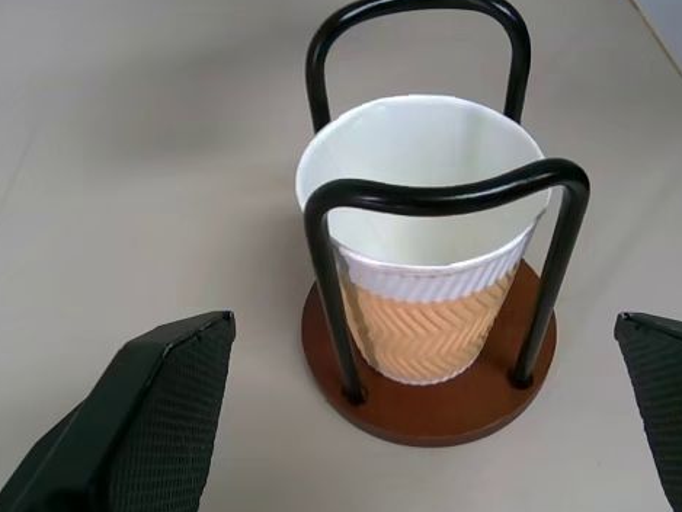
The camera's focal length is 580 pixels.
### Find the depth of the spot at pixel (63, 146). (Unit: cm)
approximately 34.0cm

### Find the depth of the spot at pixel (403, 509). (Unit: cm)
approximately 20.2cm

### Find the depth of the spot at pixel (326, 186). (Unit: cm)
approximately 13.6cm

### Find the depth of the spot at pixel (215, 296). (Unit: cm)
approximately 26.0cm

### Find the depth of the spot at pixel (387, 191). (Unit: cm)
approximately 12.8cm

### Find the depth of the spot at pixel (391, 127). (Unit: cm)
approximately 19.4cm

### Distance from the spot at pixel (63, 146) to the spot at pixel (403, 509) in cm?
approximately 27.7cm

